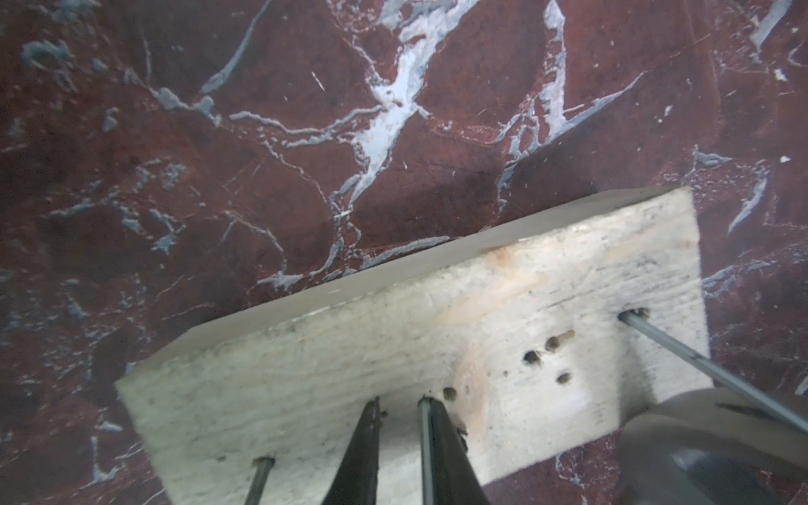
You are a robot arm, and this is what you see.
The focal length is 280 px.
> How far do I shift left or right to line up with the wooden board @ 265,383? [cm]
4.4 left
